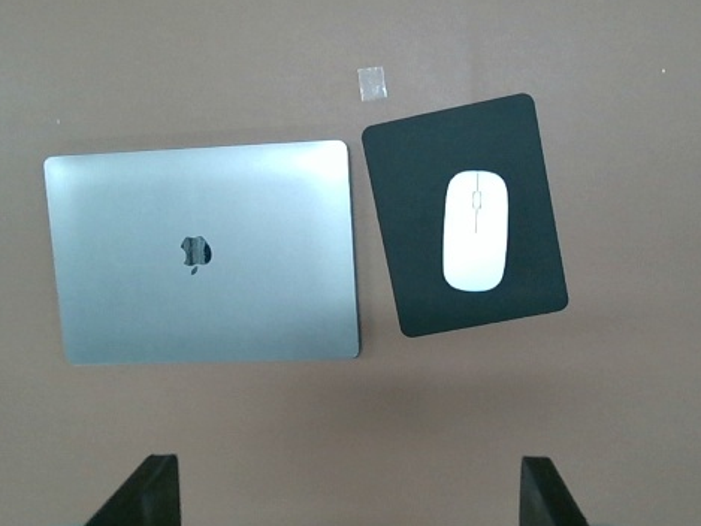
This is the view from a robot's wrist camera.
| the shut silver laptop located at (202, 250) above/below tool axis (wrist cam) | 28 mm up. |
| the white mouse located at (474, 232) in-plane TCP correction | 92 mm right, 46 mm up. |
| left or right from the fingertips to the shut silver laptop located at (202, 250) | Left. |
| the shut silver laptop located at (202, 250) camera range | 563 mm. |
